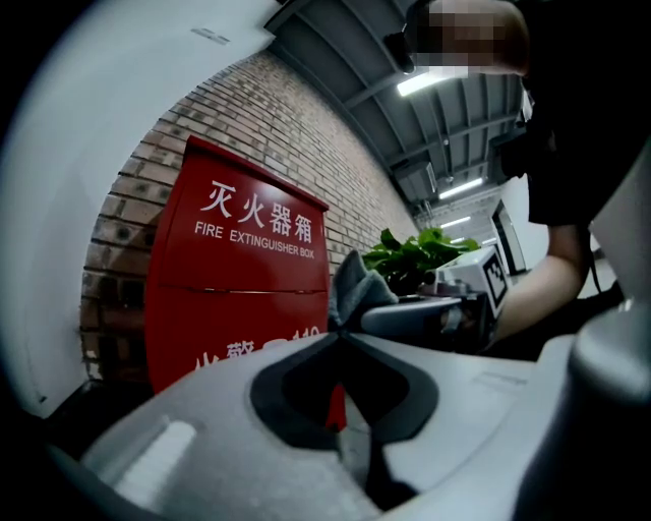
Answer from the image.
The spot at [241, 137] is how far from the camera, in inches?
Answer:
18.1
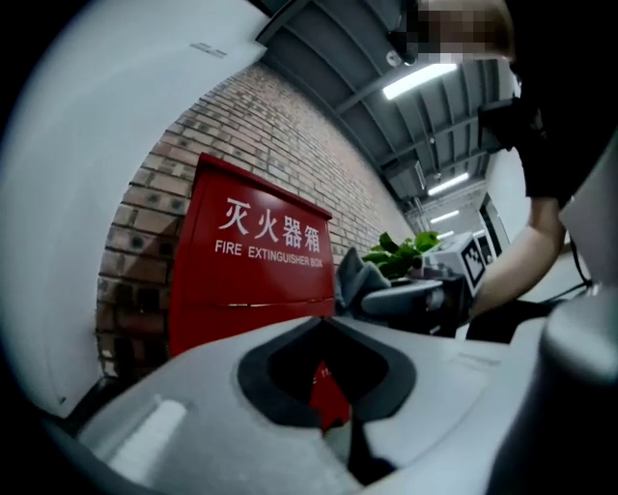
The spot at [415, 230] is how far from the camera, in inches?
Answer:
167.4
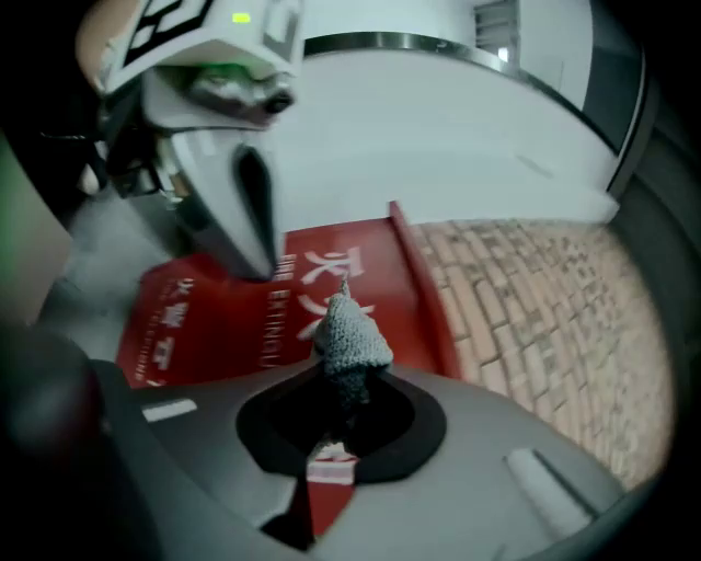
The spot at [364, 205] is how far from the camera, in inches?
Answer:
19.2
